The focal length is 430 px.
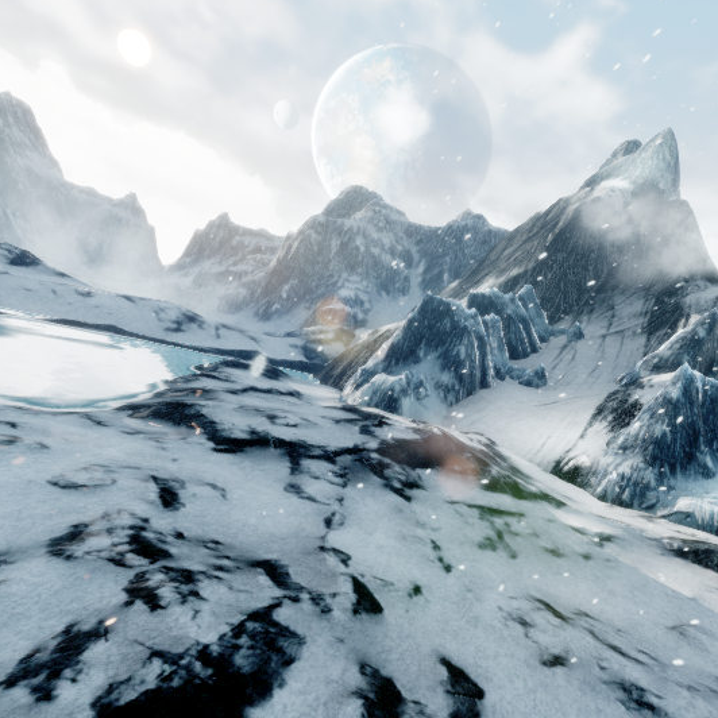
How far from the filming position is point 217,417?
11.8 m

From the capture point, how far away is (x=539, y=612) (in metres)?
6.05

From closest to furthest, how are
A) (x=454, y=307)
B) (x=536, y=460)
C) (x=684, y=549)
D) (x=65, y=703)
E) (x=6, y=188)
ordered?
(x=65, y=703) → (x=684, y=549) → (x=536, y=460) → (x=454, y=307) → (x=6, y=188)

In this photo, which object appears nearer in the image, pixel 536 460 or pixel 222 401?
pixel 222 401

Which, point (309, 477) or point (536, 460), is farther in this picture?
point (536, 460)

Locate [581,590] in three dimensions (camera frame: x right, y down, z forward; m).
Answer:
(4.05, 4.22, 7.38)

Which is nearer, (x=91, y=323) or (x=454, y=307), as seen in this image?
(x=454, y=307)

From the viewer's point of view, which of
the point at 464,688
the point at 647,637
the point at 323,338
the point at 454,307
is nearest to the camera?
the point at 464,688

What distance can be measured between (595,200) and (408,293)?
107 ft

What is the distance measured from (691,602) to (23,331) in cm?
2893

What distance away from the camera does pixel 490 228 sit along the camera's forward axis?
7452 centimetres

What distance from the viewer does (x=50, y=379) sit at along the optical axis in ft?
51.2

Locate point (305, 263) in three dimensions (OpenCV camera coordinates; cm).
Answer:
(-813, -1482, 6979)

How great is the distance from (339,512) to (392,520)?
1.06 metres

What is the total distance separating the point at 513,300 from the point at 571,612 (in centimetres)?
2948

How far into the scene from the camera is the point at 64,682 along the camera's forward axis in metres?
3.00

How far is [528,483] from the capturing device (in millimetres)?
12409

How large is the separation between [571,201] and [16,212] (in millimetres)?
82443

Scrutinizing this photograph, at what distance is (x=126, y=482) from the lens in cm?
701

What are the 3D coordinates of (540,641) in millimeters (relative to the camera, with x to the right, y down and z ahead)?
(2394, 3720, 5326)

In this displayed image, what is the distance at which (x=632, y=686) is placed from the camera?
478 centimetres

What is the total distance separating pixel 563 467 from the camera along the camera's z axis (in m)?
16.8

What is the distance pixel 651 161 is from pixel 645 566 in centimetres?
5182
